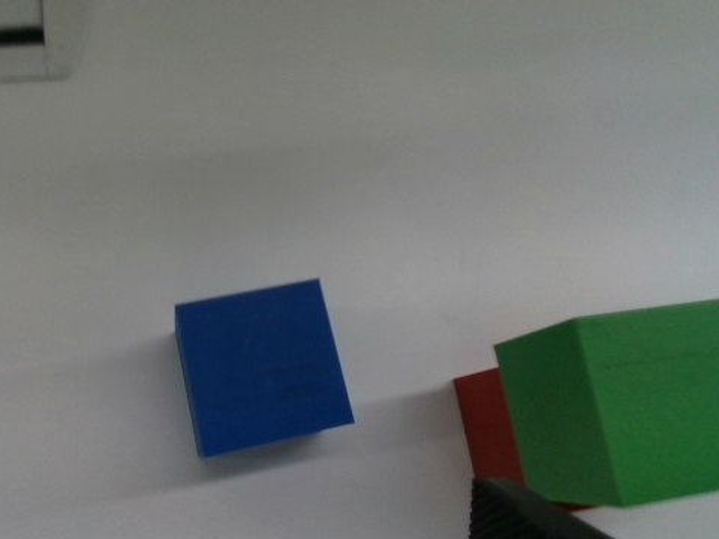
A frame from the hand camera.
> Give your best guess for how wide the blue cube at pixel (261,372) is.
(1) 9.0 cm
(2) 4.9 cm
(2) 4.9 cm
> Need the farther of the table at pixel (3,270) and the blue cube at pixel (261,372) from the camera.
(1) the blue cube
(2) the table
(2) the table
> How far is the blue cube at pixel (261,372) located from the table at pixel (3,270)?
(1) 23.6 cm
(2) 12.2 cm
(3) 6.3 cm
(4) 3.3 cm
(2) 12.2 cm
